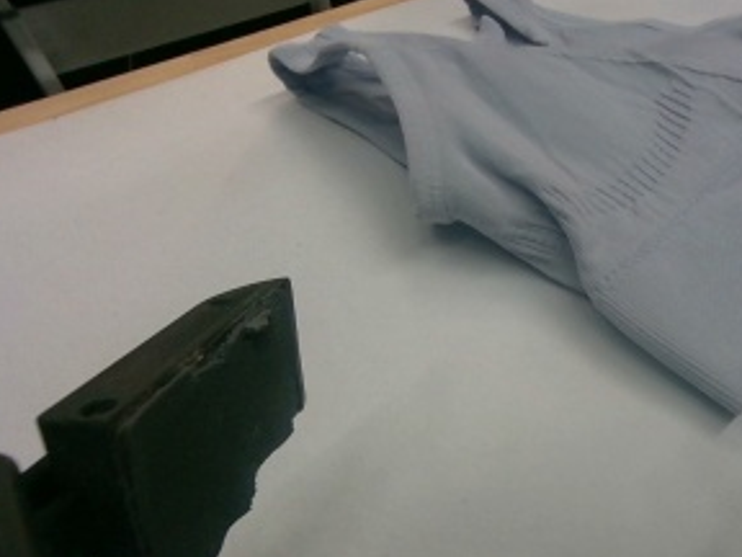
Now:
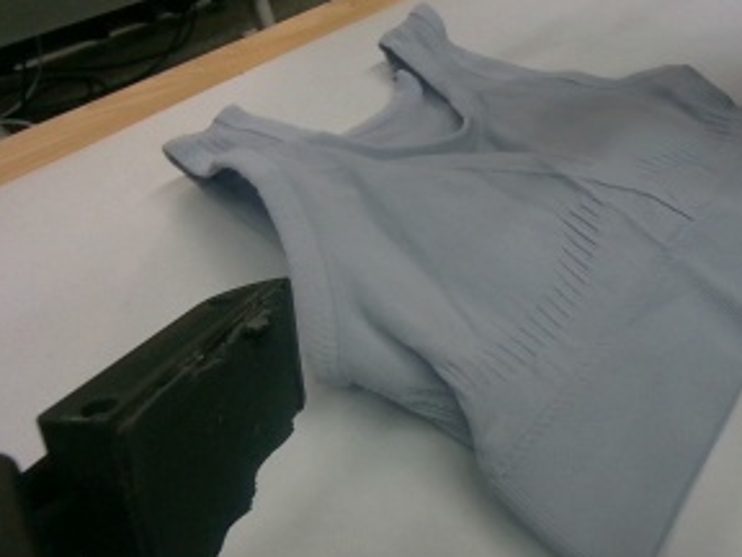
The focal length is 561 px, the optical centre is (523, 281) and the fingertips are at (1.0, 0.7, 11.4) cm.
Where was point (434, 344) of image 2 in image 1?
[537, 173]
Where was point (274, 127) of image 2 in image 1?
[374, 32]
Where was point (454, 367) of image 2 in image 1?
[559, 193]
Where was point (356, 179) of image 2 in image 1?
[457, 55]
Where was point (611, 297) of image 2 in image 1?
[706, 163]
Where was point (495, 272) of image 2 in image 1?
[592, 134]
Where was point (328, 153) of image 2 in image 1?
[430, 39]
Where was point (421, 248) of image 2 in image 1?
[520, 109]
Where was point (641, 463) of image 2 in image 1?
out of view
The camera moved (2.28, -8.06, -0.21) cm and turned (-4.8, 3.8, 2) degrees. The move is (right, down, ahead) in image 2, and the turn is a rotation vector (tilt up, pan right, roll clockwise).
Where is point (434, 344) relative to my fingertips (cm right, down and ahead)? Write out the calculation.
In image 1: (537, 173)
Lens distortion: small
With the camera's turn undone = (537, 173) rotated by (4.8, -3.8, -2) degrees = (495, 123)
Parallax in y = 123 - 344 = -221 px
Pixels from centre = 123 - 281 = -158 px
Depth = (focal length × move down - pixels from centre × move ahead) / parallax = (561 × (-8.06) - (-158) × (-0.21)) / (-221) = (-4521.66 - 33.18) / (-221) = -4554.84 / (-221) = 20.6 cm
Right of the camera = (x - centre x) × depth / focal length = (434 - 523) × 20.6 / 561 = -3.3 cm
Down from the camera = (y - centre y) × depth / focal length = (344 - 281) × 20.6 / 561 = 2.3 cm
From the fingertips = (right, down, depth) - fingertips = (-3.3, 2.3, 20.6) - (1.0, 0.7, 11.4) = (-4.3, 1.6, 9.2) cm
Between the fingers? no
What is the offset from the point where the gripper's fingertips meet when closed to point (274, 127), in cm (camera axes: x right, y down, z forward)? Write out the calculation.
In image 1: (374, 32)
Lens distortion: small
With the camera's turn undone = (374, 32) rotated by (4.8, -3.8, -2) degrees = (316, -26)
Parallax in y = -26 - 127 = -153 px
Pixels from centre = -26 - 281 = -307 px
Depth = (focal length × move down - pixels from centre × move ahead) / parallax = (561 × (-8.06) - (-307) × (-0.21)) / (-153) = (-4521.66 - 64.47) / (-153) = -4586.13 / (-153) = 30.0 cm
Right of the camera ≈ -13.4 cm
Down from the camera ≈ -8.3 cm
From the fingertips = (right, down, depth) - fingertips = (-13.4, -8.3, 30.0) - (1.0, 0.7, 11.4) = (-14.4, -9.0, 18.6) cm
Between the fingers? no
